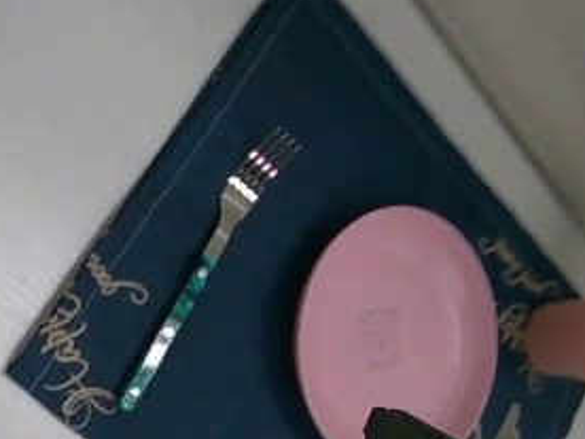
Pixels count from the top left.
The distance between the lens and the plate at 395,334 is 64.7 centimetres.
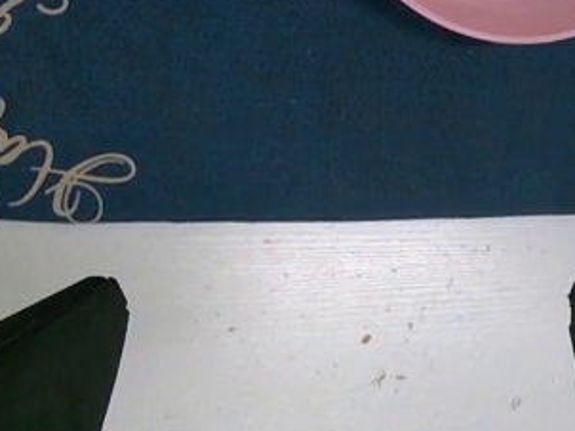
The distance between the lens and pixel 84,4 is 30.1 centimetres.
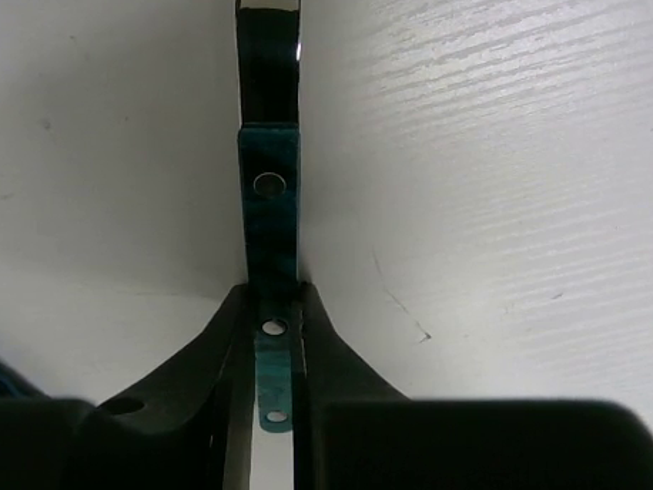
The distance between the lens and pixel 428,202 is 13.5 centimetres.
